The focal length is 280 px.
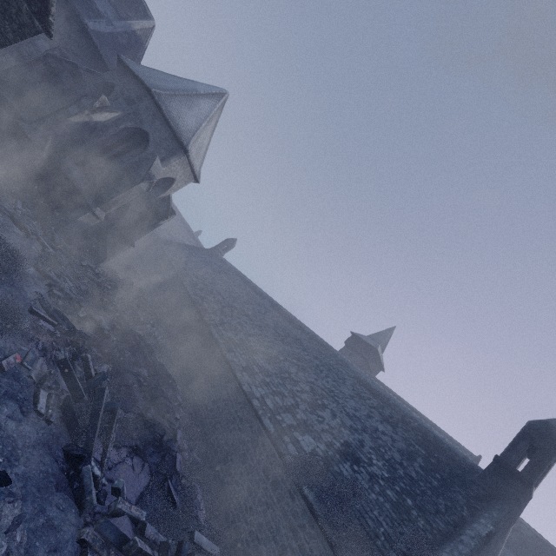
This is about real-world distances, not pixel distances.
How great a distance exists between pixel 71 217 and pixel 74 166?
2.52m

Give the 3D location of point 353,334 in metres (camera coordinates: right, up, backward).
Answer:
(9.49, -7.18, -35.09)

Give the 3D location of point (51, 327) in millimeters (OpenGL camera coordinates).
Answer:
(-6570, -1425, -8070)

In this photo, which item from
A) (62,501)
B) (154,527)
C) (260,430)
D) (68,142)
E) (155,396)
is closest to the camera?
(62,501)

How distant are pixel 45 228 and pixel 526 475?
22443 millimetres

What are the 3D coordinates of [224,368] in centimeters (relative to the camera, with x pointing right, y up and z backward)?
(-287, -488, -1493)

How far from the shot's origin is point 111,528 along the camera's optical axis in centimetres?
509

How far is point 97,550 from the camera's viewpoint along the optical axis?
475cm

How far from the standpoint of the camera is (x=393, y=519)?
8.84 metres

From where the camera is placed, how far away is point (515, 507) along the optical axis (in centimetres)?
1059

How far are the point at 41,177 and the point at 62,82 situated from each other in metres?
4.64

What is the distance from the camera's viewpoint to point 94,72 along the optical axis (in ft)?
43.0

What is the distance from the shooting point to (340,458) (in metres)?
10.7

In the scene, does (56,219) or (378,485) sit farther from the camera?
(56,219)

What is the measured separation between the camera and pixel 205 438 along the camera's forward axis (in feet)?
39.8

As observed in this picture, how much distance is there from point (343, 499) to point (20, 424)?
29.0ft

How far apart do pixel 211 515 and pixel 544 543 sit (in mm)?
23271

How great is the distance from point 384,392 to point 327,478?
353 inches

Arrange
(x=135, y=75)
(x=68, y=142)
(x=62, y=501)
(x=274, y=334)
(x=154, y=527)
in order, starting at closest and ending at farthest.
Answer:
1. (x=62, y=501)
2. (x=154, y=527)
3. (x=68, y=142)
4. (x=135, y=75)
5. (x=274, y=334)

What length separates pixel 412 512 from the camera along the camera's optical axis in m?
9.30

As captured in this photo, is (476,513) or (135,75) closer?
(476,513)

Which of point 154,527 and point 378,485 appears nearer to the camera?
point 154,527

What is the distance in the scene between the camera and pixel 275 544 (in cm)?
829
